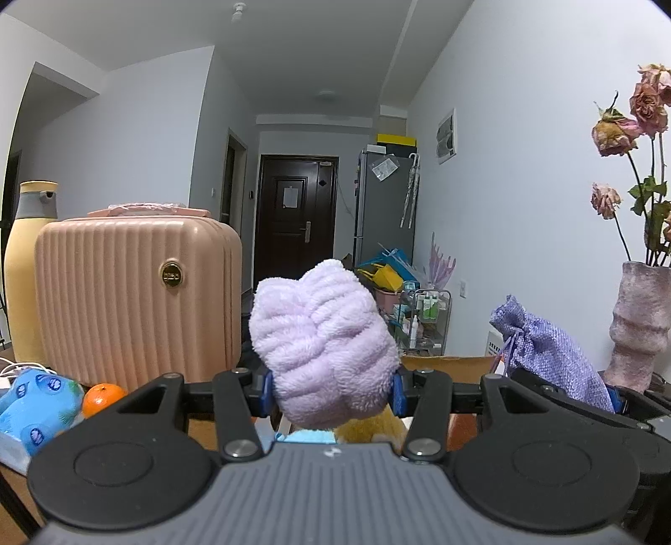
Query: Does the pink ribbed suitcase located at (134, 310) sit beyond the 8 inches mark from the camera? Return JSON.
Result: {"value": true}
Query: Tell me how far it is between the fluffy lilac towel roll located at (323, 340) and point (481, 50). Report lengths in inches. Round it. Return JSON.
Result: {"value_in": 78}
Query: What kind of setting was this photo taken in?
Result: Inside a home
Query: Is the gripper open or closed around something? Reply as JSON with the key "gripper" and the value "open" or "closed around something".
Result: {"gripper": "closed around something"}
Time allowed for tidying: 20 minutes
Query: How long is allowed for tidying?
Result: The time allowed for tidying is 20 minutes.
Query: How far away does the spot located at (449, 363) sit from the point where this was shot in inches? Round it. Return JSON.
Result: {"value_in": 16}
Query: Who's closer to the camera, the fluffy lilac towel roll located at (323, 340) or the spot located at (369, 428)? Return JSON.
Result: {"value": "fluffy lilac towel roll"}
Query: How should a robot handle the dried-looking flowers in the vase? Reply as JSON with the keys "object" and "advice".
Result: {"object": "flowers in vase", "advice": "Move the vase slowly, keep it upright, and avoid touching the brittle petals."}
